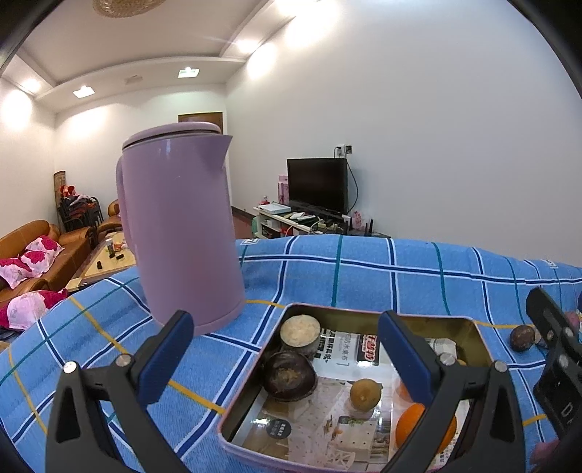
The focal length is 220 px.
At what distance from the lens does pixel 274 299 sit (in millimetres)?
293

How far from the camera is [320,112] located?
175.1 cm

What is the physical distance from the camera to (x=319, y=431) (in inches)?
4.88

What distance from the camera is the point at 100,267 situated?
1.124 m

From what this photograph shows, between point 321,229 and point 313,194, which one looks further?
point 313,194

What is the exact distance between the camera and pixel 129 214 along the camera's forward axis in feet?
0.631

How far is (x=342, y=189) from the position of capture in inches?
63.60

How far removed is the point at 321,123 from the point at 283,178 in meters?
0.753

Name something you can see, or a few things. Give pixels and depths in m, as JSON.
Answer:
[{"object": "dark brown round fruit", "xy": [290, 371], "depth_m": 0.154}, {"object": "rectangular metal tin", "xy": [351, 320], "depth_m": 0.203}]

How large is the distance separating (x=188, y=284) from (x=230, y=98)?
14.477ft

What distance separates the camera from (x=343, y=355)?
19.5 centimetres

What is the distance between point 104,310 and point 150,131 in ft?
0.781

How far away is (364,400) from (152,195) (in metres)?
0.251

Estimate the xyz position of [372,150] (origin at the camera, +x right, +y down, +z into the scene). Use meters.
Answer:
(0.641, -0.723, 1.429)

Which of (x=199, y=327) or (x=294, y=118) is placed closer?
(x=199, y=327)

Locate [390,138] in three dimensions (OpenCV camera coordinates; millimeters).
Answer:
(721, -758, 1273)

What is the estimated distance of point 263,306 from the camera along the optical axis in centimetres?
28.3

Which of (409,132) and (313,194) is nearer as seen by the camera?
(409,132)
